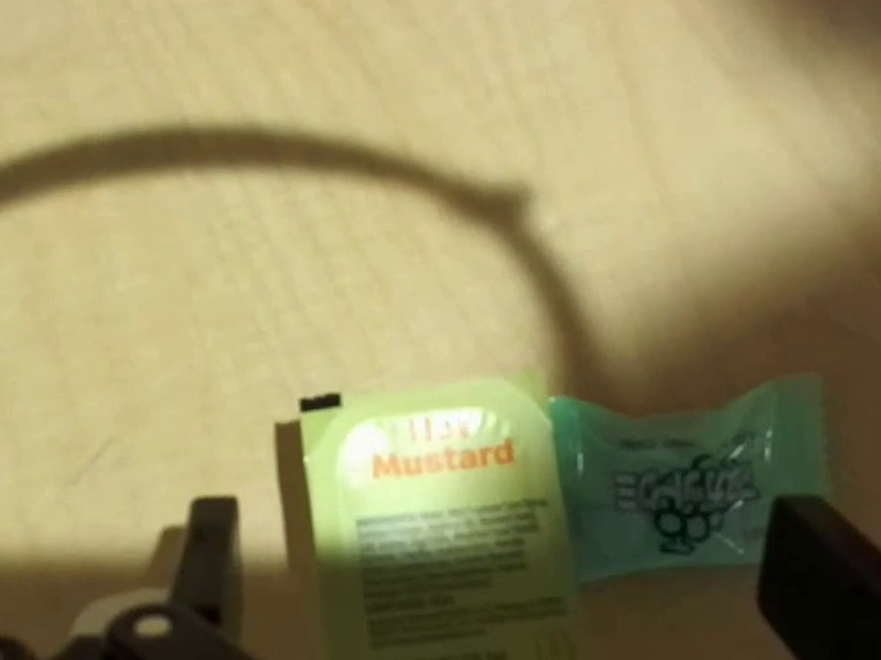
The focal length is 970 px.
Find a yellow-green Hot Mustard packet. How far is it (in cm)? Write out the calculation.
Position in the image: (430, 462)
Opposite edges: (316, 563), (567, 536)
Size in the image = sqrt((567 - 316)^2 + (563 - 536)^2) = 252 px
Real size: about 4.6 cm
Depth = focal length * real size / size in the image = 970 * 4.6 / 252 = 17.7 cm
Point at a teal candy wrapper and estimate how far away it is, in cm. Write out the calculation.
Position in the image: (676, 479)
Opposite edges: (687, 413), (701, 566)
Size in the image = sqrt((701 - 687)^2 + (566 - 413)^2) = 154 px
Real size: about 3.1 cm
Depth = focal length * real size / size in the image = 970 * 3.1 / 154 = 19.5 cm
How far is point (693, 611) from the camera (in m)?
0.193
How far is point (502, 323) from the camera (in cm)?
20.6
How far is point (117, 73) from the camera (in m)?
0.219
